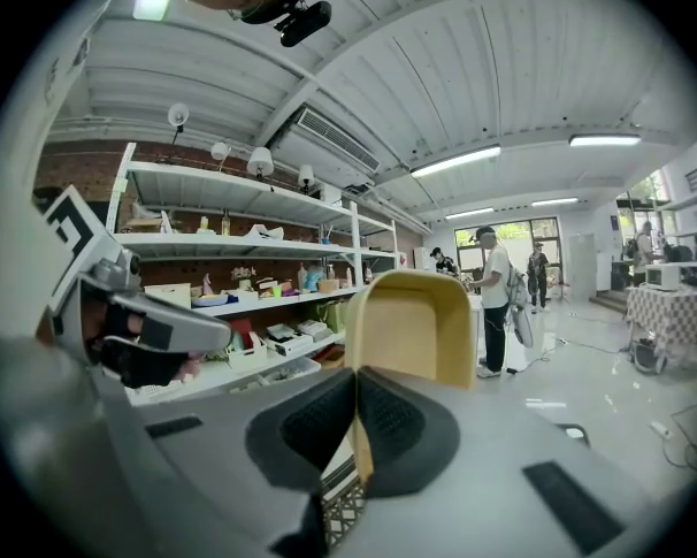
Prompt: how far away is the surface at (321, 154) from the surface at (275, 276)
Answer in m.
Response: Approx. 1.52 m

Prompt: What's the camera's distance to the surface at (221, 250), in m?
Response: Approx. 1.24 m

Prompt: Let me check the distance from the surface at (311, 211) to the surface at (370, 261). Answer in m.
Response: Approx. 1.59 m

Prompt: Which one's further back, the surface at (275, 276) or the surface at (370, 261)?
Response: The surface at (370, 261)

